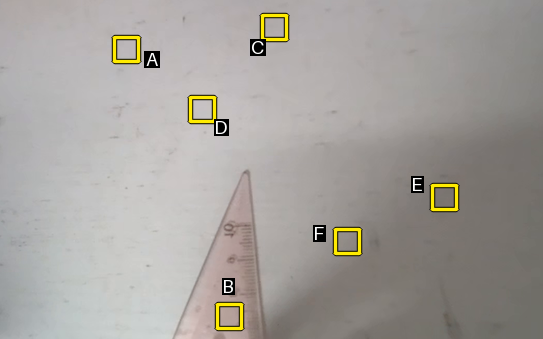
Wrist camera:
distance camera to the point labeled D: 11.5 cm
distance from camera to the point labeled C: 11.3 cm
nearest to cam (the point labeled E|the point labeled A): the point labeled E
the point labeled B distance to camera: 10.9 cm
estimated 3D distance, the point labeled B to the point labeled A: 9.0 cm
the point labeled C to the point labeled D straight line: 3.2 cm
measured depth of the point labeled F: 10.4 cm
